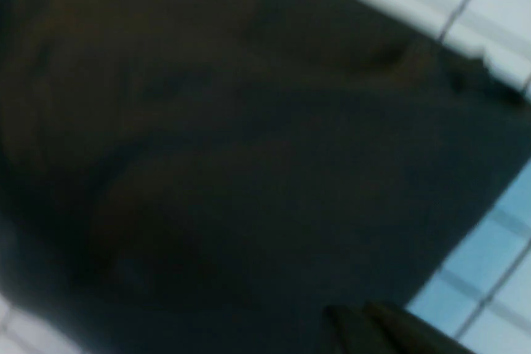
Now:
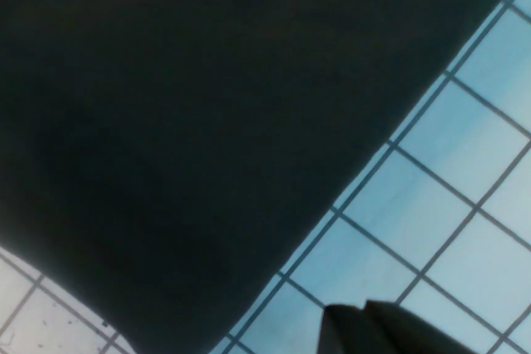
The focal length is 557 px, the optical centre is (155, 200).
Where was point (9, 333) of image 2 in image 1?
out of view
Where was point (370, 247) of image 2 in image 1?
out of view
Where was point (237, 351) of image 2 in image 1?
out of view
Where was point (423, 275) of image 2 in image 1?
out of view
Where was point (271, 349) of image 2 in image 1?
out of view
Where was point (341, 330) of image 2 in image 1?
on the gripper
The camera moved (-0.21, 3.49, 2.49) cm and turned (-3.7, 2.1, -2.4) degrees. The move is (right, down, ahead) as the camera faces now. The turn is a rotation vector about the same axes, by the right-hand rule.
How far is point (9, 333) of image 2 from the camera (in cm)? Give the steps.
Same point in image 1: out of view, so can't triangulate
Estimated depth ≈ 28.8 cm
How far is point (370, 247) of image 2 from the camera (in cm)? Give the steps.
Same point in image 1: out of view, so can't triangulate
Estimated depth ≈ 25.8 cm
